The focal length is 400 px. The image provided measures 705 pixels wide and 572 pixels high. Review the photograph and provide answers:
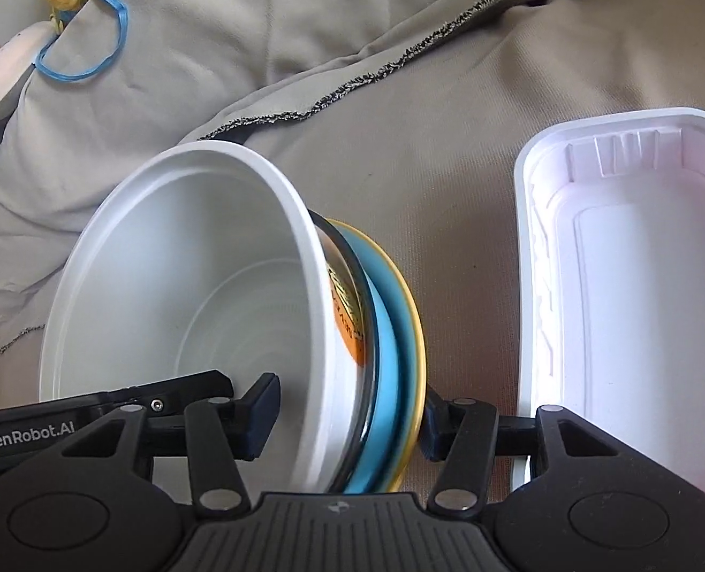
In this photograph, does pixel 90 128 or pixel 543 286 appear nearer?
pixel 543 286

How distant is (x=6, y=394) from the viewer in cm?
56.5

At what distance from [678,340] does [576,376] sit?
0.050 meters

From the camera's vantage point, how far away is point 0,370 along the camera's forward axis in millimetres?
659

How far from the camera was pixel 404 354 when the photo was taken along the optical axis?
10.1 cm

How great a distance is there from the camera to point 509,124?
0.219 m

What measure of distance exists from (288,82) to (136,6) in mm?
210

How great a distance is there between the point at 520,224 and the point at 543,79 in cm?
14.7

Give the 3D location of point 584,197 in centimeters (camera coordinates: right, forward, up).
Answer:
(11.1, 16.5, 4.2)

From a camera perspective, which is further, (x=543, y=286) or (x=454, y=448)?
(x=543, y=286)

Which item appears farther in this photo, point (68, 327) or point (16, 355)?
point (16, 355)

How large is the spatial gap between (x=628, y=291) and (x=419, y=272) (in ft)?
0.344

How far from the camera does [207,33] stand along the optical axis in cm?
35.6

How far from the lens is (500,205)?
0.197 meters

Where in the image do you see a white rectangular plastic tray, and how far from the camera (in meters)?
(644, 302), 0.135 meters

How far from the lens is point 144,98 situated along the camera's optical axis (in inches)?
16.32

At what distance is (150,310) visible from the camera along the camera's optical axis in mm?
148

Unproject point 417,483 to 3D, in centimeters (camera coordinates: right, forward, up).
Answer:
(2.8, 15.4, -8.4)
